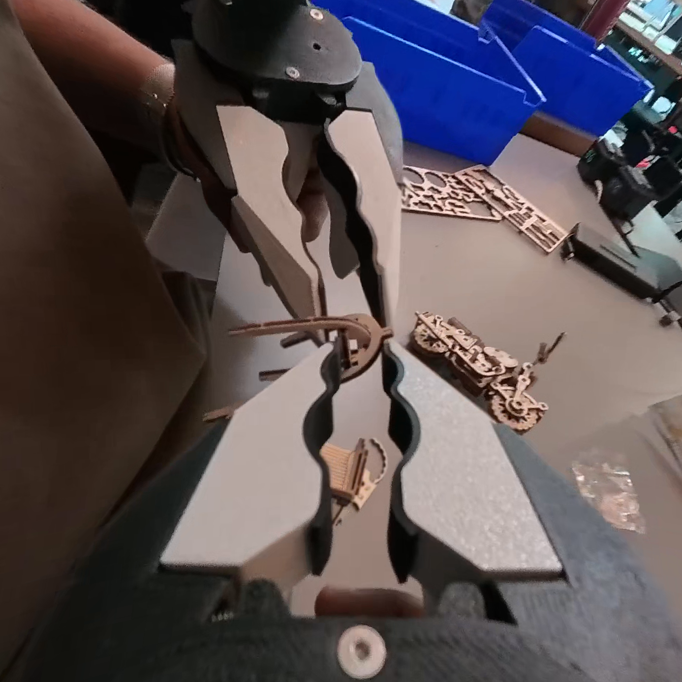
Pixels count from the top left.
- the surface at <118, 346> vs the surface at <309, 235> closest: the surface at <118, 346>
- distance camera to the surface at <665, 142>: 215.0 centimeters
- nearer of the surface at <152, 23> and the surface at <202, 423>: the surface at <202, 423>
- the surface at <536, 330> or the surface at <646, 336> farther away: the surface at <646, 336>
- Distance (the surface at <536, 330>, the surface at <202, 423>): 33.6 centimeters
